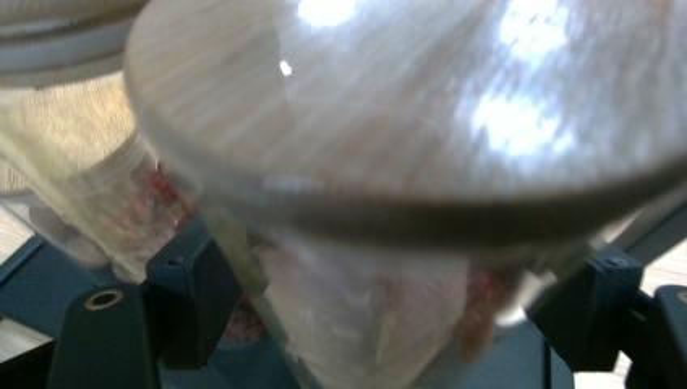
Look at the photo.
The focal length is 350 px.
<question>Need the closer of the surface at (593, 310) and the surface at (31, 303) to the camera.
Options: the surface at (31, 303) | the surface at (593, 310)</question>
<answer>the surface at (593, 310)</answer>
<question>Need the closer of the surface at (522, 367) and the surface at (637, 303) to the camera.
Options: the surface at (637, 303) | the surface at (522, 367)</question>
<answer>the surface at (637, 303)</answer>
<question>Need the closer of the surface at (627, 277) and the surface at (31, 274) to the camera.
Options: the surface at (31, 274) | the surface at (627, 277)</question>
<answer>the surface at (627, 277)</answer>
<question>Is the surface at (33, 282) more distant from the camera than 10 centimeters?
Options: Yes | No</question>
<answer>Yes</answer>
